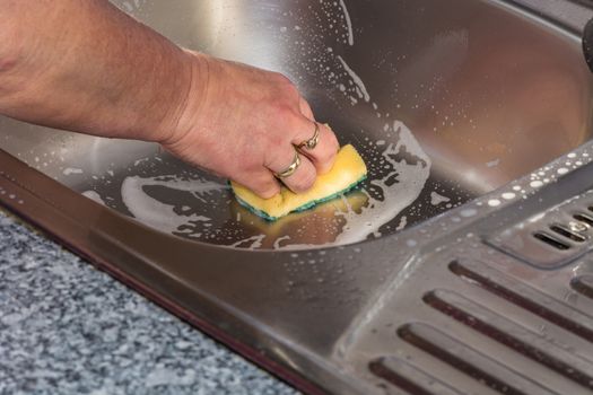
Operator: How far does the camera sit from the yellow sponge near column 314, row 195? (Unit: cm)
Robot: ~115.5 cm
